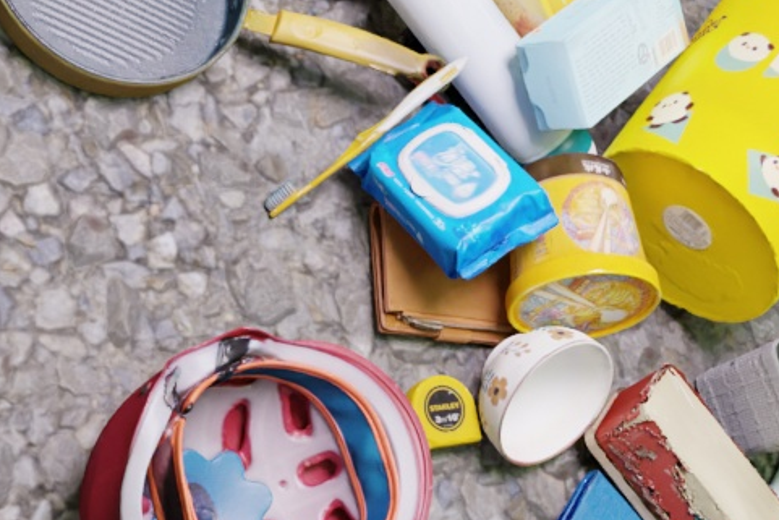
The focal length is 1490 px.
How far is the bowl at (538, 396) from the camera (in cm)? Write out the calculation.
Opposite edges: (544, 327), (544, 462)
Real size across the view: about 10.5 cm
Apparent size = 462 - 327 = 135 px
Depth = focal length * real size / apparent size = 1490 * 10.5 / 135 = 115.9 cm
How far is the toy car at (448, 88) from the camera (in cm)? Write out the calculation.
Opposite edges: (404, 29), (479, 126)
Real size across the view: about 10.0 cm
Apparent size = sqrt((479 - 404)^2 + (126 - 29)^2) = 123 px
Depth = focal length * real size / apparent size = 1490 * 10.0 / 123 = 121.1 cm
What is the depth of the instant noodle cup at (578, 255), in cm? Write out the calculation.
Opposite edges: (586, 153), (587, 334)
Real size across the view: about 14.2 cm
Apparent size = sqrt((587 - 586)^2 + (334 - 153)^2) = 181 px
Depth = focal length * real size / apparent size = 1490 * 14.2 / 181 = 116.9 cm
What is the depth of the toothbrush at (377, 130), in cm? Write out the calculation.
Opposite edges: (266, 212), (466, 62)
Real size across the view: about 18.8 cm
Apparent size = sqrt((466 - 266)^2 + (212 - 62)^2) = 250 px
Depth = focal length * real size / apparent size = 1490 * 18.8 / 250 = 112.0 cm
